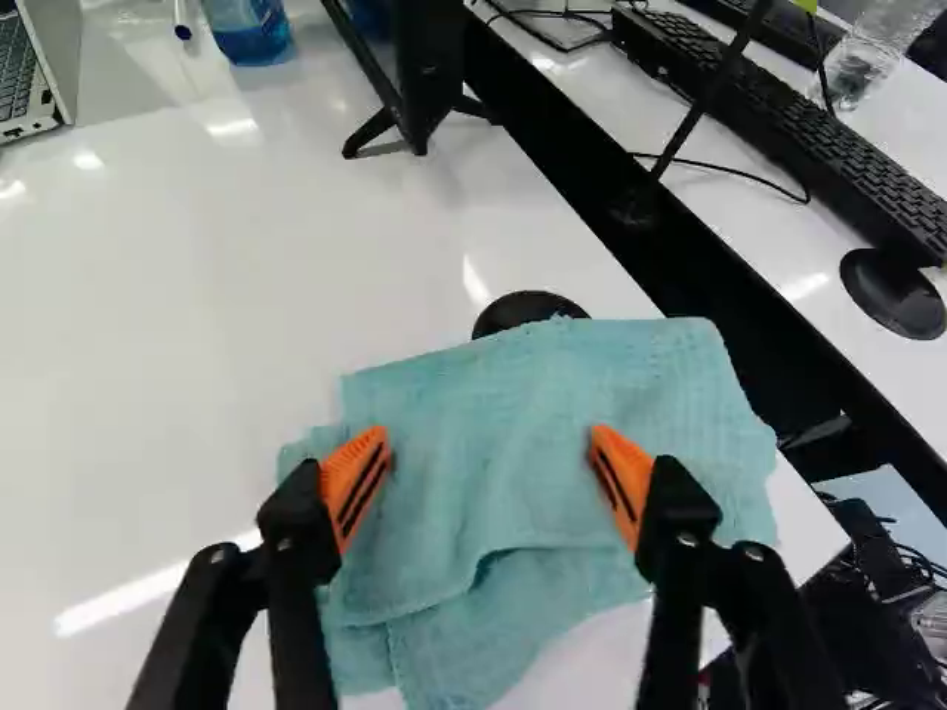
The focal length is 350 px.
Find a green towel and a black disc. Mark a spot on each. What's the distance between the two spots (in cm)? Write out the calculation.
Green towel: at (484, 550), depth ≈ 14.7 cm
Black disc: at (514, 309), depth ≈ 24.7 cm
Offset in the image plane ≈ 11.9 cm
Depth offset = 24.7 − 14.7 = 10.0 cm
Total distance = √(offset in the image plane² + depth offset²) = √(11.9² + 10.0²) = 15.5 cm
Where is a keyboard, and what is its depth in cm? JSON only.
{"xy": [866, 188], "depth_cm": 28.5}
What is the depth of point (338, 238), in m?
0.27
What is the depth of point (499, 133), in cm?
34.3
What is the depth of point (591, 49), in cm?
42.0
